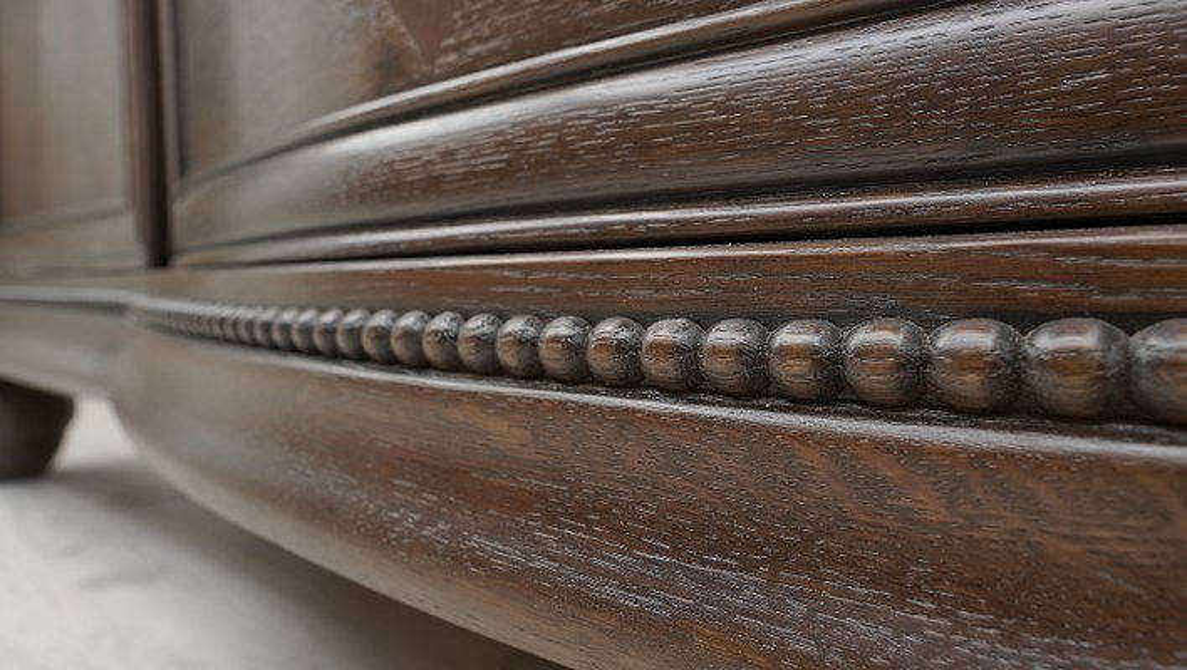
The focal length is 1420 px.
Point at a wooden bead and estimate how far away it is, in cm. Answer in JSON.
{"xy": [1161, 371], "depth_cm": 17.7}
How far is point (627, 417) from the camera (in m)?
0.232
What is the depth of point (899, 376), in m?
0.197
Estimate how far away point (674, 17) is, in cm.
23.3
